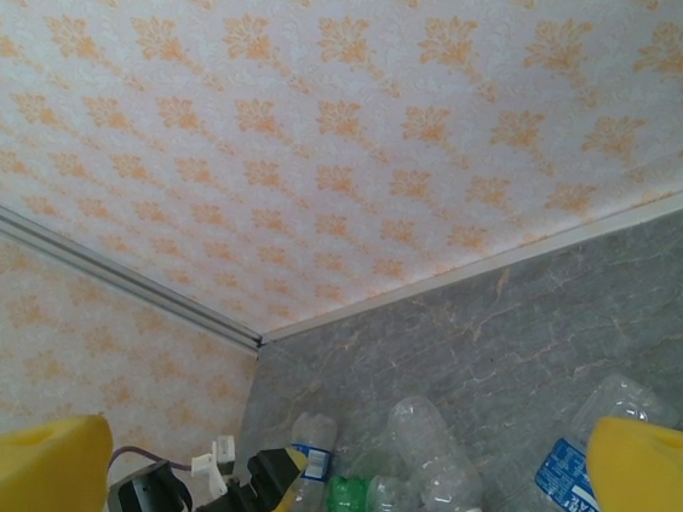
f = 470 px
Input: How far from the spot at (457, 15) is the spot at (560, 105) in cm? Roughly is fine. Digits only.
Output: 14
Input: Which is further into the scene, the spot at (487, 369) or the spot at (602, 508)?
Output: spot at (487, 369)
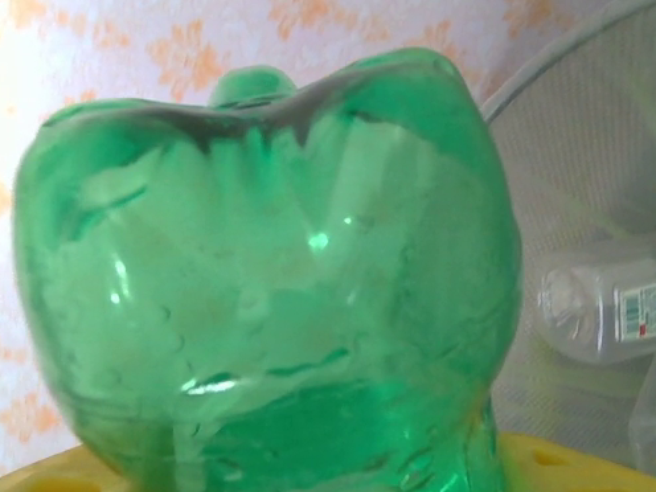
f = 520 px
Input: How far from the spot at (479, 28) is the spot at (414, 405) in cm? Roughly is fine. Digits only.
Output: 44
